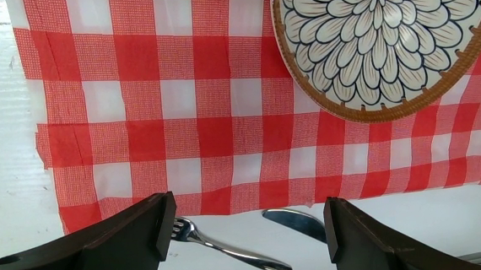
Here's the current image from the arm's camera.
Best lateral move for the gripper to clear the knife located at (299, 221): left.
To reach the plate located at (377, 36), the knife located at (299, 221) would have to move horizontally in the image, toward the right.
The answer for where the plate located at (377, 36) is vertically in the image relative to the knife located at (299, 221) is up.
